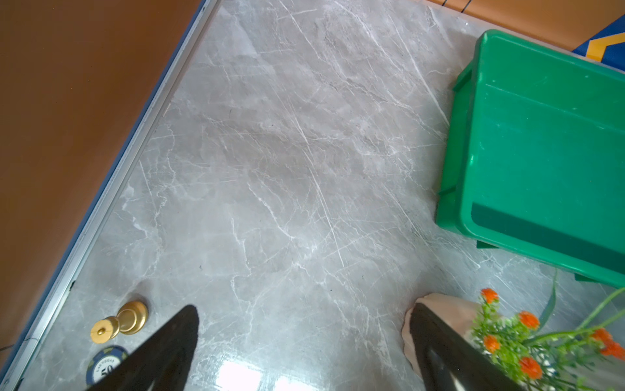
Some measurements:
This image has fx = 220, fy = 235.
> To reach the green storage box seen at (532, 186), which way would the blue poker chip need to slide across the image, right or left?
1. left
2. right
2. right
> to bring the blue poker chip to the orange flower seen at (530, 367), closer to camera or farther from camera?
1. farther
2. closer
2. closer
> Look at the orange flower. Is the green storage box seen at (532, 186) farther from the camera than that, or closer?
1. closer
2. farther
2. farther
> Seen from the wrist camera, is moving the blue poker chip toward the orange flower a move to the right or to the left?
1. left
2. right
2. right
